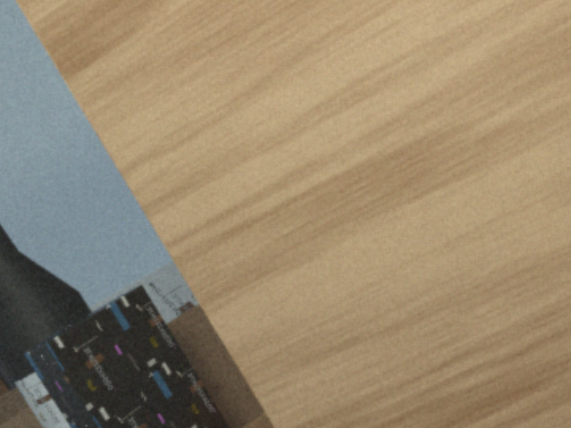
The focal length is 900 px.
Q1. distance from camera to the box at x=141, y=414?
A1. ~67.2 cm

Q2. Checking: how far is the surface at x=478, y=371 from my camera right now?
A2. ~46.2 cm

Q3. Depth reading at the surface at x=365, y=145?
A3. ~45.2 cm

Q4. In this image, which is closer: the surface at x=165, y=278 or the surface at x=452, y=213?
A4. the surface at x=452, y=213

Q5. what is distance of the surface at x=348, y=202 to the camera
A5. ~46.2 cm

Q6. Find the depth of the surface at x=318, y=403.
A6. ~49.6 cm

Q7. How far away does the surface at x=321, y=378 sit from the point where this was shot?
A7. ~49.2 cm

